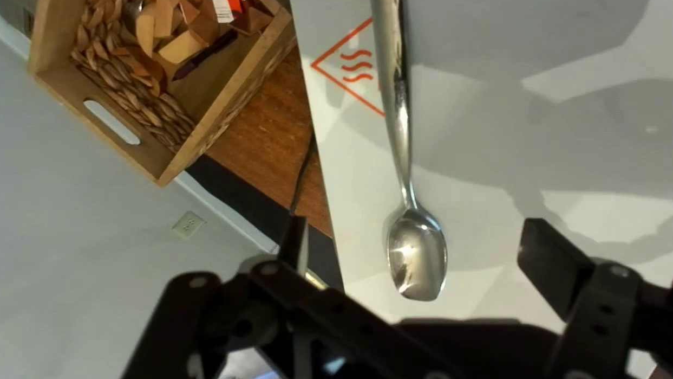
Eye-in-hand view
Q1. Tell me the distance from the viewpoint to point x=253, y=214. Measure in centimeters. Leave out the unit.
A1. 199.9

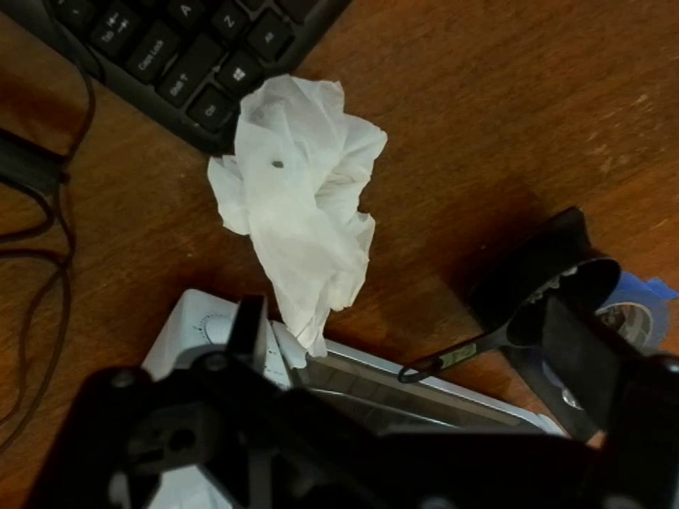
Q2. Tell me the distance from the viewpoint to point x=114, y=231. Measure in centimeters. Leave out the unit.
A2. 30.3

